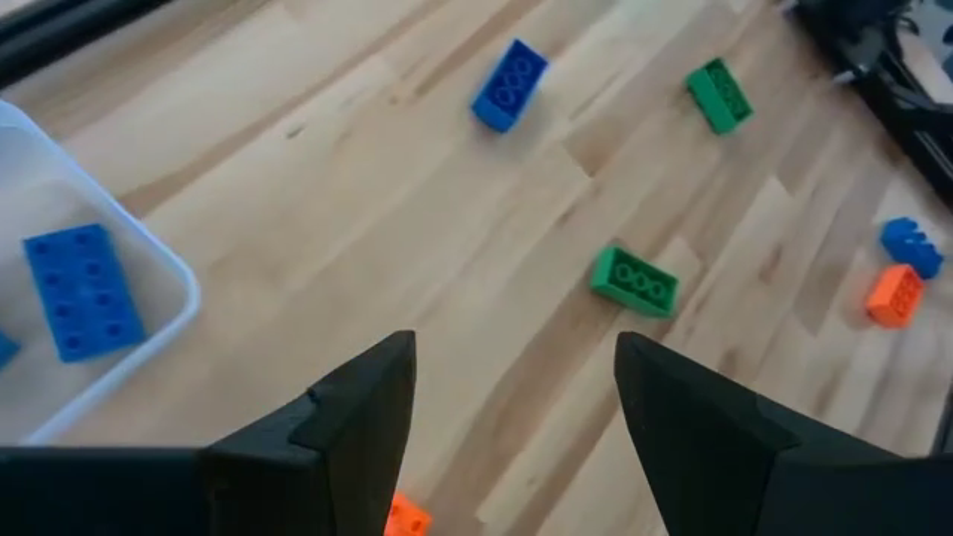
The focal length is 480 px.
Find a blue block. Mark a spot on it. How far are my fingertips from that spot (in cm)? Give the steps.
Where the fingertips would meet: pixel (524, 356), depth ≈ 11.0 cm
Blue block: pixel (85, 291), depth ≈ 23.7 cm
Ahead = object depth − fingertip depth = 23.7 − 11.0 = 12.7 cm
Right of the fingertips ≈ -20.6 cm
Down from the fingertips ≈ -1.0 cm
Distance = √(ahead² + right² + down²) = √(12.7² + (-20.6)² + (-1.0)²) = 24.2 cm
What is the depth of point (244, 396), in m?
0.276
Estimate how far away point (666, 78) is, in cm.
44.9
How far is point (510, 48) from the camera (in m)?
0.360
